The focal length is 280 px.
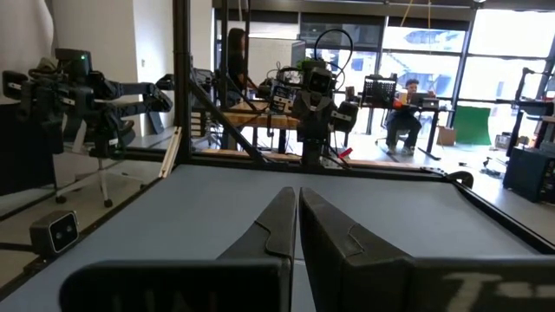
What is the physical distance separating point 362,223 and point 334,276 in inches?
19.25

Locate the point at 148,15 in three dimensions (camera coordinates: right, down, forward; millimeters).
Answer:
(-1558, -1749, 3442)

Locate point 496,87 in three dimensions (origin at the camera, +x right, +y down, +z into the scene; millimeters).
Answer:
(3553, -1121, 4465)

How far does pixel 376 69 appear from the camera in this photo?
15.956 ft

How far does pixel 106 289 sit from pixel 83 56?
33.06 inches

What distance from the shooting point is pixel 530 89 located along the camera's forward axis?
361.5cm

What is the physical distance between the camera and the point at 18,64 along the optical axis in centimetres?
236.8

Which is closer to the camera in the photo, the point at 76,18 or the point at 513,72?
the point at 76,18

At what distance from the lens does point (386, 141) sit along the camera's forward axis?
4.597 metres

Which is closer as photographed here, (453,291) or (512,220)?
(453,291)

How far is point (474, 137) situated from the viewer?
4697 millimetres

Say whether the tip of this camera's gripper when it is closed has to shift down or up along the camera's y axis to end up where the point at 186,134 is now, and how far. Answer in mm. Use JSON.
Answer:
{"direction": "up", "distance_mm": 81}

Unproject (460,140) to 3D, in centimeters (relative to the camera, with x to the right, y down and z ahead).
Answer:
(318.3, -27.6, 478.2)

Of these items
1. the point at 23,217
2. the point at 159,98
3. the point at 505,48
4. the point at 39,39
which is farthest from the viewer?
the point at 505,48

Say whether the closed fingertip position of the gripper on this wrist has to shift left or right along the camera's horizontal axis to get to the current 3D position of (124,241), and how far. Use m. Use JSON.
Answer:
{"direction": "left", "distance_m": 0.241}

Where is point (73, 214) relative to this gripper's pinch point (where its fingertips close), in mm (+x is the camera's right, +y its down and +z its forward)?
(-299, 64, 289)

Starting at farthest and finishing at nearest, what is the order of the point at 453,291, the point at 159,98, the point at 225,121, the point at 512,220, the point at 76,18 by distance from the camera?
the point at 76,18 → the point at 159,98 → the point at 225,121 → the point at 512,220 → the point at 453,291

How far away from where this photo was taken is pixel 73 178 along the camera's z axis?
2926 millimetres

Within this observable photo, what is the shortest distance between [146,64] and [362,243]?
395.8cm

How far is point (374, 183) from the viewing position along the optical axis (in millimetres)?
726

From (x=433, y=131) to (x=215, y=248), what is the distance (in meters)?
4.935

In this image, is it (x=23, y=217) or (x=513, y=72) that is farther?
(x=513, y=72)

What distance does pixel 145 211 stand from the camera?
523 mm

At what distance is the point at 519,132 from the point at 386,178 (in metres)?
4.156

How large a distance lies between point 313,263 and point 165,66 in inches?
170.78

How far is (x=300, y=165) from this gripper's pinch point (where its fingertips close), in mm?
681

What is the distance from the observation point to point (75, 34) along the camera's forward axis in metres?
3.064
